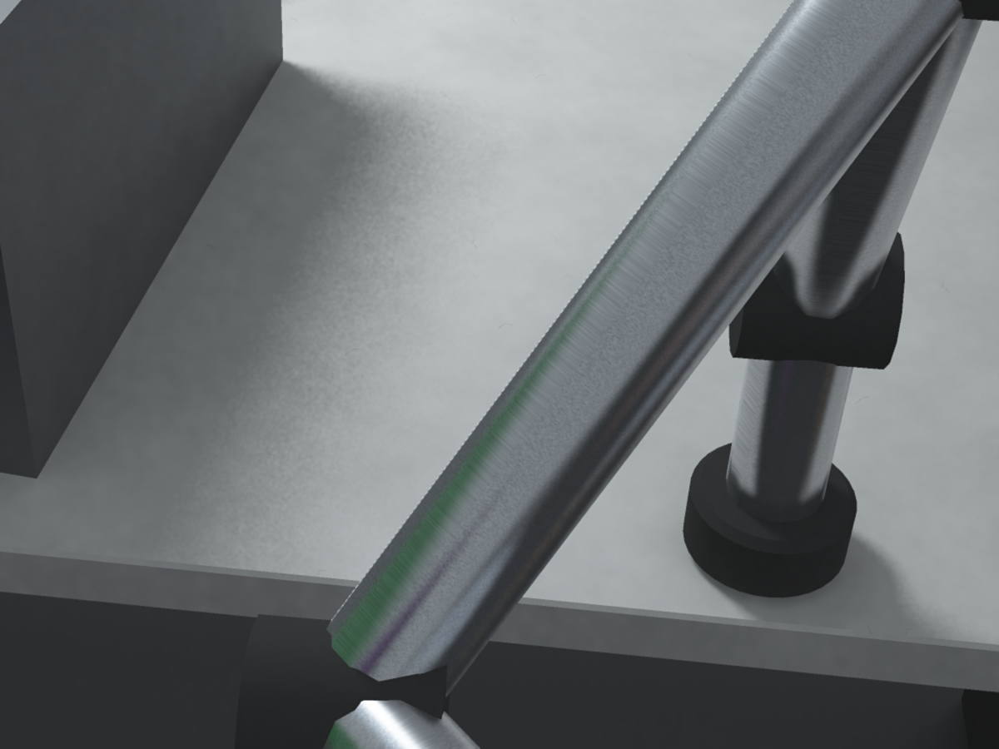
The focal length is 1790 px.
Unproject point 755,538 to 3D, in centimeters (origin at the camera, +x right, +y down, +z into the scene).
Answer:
(11.0, 7.1, 77.1)

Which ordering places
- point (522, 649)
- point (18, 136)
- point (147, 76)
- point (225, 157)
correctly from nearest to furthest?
point (18, 136) → point (147, 76) → point (225, 157) → point (522, 649)

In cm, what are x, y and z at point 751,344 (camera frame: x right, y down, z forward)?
(10.0, -1.2, 71.1)

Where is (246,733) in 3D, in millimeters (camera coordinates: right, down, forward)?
(-76, 108, 538)

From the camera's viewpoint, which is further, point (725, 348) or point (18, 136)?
point (725, 348)

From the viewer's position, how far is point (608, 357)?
1.735ft

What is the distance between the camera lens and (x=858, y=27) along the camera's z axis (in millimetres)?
516

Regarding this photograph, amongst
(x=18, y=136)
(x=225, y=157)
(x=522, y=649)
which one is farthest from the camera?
(x=522, y=649)

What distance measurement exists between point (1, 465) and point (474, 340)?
244 millimetres

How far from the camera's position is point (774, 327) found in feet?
2.31

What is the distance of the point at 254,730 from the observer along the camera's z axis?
53.8 centimetres

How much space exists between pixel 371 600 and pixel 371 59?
0.65 metres

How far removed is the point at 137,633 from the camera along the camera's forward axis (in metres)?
1.77

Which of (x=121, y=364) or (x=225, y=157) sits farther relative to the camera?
(x=225, y=157)

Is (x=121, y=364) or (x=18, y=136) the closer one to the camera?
(x=18, y=136)

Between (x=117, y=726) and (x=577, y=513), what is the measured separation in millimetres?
1229

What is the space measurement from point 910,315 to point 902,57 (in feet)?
1.49

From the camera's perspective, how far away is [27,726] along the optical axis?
1673 mm

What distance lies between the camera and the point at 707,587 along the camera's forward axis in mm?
795

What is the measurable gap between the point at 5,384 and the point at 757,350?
0.33 m

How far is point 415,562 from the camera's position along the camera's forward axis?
541 mm

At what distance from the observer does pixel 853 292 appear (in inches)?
27.02

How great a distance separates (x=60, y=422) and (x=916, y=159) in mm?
431
